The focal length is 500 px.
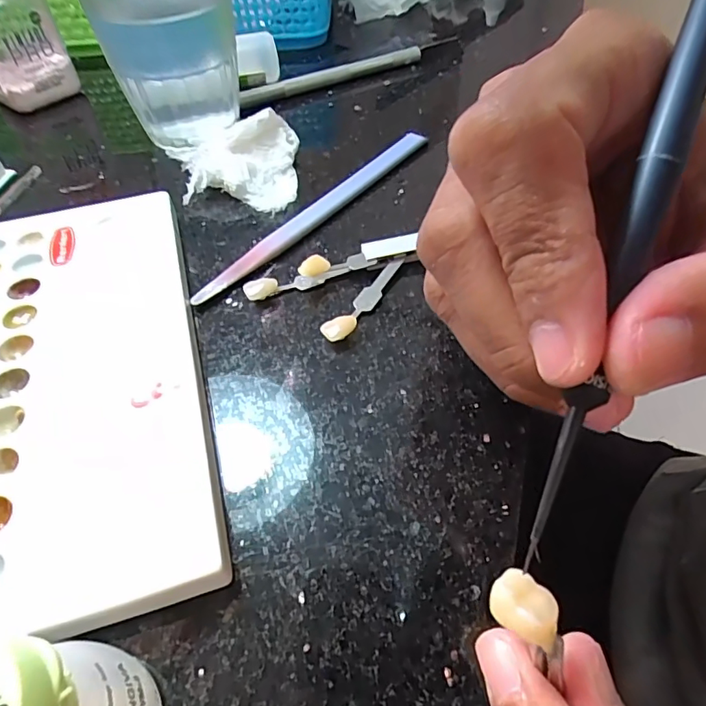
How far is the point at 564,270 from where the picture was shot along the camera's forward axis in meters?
0.08

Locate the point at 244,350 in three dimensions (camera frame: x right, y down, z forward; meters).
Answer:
(-0.035, -0.001, 0.162)

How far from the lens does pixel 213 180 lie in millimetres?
214

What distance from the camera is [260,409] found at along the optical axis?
0.15 meters

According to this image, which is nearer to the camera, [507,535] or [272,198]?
[507,535]

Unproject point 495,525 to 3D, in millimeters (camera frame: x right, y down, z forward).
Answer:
(35, 42, 124)

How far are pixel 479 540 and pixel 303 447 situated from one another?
0.05m

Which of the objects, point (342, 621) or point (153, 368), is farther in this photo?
point (153, 368)

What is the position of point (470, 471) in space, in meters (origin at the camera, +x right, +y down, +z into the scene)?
(0.031, 0.031, 0.133)

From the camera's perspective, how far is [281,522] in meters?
0.13

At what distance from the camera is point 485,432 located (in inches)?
5.53

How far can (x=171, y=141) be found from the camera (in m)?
0.24

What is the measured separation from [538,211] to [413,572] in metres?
0.08

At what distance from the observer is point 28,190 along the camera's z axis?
0.23 metres

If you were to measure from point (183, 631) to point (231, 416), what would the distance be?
2.19 inches

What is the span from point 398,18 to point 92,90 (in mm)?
204

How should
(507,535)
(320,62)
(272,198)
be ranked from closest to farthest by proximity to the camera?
1. (507,535)
2. (272,198)
3. (320,62)

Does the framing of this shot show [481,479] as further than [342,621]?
Yes

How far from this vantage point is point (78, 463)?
0.13 metres

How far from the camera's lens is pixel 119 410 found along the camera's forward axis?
0.14 meters

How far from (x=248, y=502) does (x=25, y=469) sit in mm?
56

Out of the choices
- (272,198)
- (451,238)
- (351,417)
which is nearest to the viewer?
(451,238)

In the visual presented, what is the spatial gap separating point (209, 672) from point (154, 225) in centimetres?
15.0
